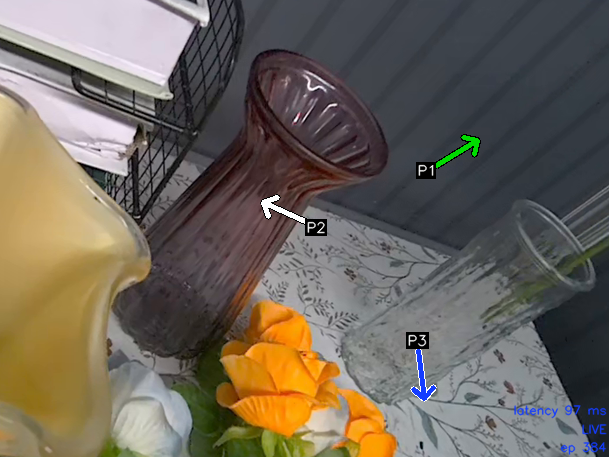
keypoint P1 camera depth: 30.1 in
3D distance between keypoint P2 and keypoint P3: 13.5 in
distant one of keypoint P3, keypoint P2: keypoint P3
